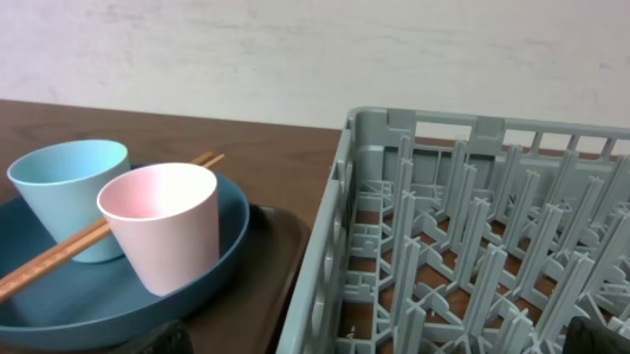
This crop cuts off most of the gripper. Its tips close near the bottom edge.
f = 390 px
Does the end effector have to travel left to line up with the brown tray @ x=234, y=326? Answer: Yes.
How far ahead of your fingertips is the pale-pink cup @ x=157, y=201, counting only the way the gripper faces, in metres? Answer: Approximately 0.20 m.
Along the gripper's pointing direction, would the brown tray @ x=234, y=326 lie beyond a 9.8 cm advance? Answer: Yes.
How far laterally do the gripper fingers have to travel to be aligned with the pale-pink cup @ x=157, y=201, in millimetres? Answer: 166 mm to the left.
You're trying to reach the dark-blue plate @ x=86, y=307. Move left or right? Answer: Left, I think.
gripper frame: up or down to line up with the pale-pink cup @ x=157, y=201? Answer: For pointing at the pale-pink cup @ x=157, y=201, the required vertical shift in the gripper's own frame is down.
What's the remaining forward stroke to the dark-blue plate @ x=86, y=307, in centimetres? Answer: 15 cm from the fingertips.
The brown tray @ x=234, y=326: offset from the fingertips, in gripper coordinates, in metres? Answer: Using the gripper's own axes, the move from the fingertips to the brown tray @ x=234, y=326 is 0.10 m to the left, 0.12 m down and 0.15 m forward.
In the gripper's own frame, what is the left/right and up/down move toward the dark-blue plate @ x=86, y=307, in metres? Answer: Shift 0.21 m to the left and 0.11 m down.
